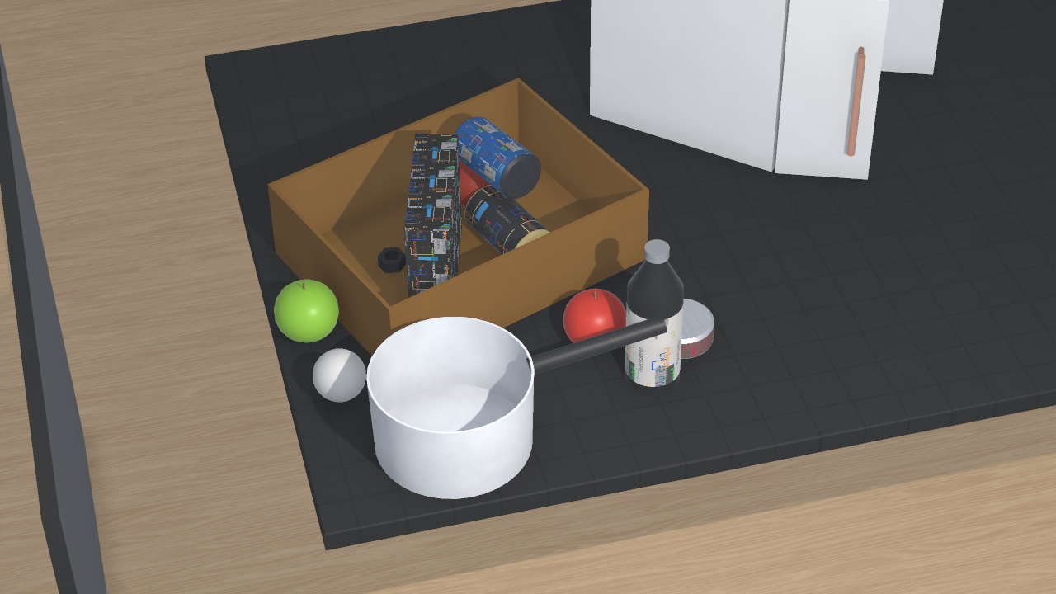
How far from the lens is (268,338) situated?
3.90 m

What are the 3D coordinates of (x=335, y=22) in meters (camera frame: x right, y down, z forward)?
(-0.410, -0.584, 4.621)

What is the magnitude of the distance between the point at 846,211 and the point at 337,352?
757mm

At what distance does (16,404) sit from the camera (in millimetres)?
3781

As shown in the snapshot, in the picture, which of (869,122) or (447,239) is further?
(869,122)

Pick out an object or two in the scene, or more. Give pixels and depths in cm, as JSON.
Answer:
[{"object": "box", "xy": [433, 213], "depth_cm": 273.2}, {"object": "bottle", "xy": [649, 302], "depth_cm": 262.0}]

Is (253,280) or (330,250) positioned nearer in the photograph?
(330,250)

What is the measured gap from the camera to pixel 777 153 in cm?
301.6

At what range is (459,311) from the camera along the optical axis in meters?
2.75

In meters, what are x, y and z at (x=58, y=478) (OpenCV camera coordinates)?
(-0.553, 0.213, 2.561)

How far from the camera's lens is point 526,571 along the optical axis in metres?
3.49

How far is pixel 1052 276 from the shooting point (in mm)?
2878

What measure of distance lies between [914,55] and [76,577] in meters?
1.44

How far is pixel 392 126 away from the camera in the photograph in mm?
3133

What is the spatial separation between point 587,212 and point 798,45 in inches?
14.35

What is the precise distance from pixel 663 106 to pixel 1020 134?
1.686 ft

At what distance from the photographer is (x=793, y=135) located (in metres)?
2.99

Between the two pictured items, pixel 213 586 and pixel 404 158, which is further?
pixel 213 586
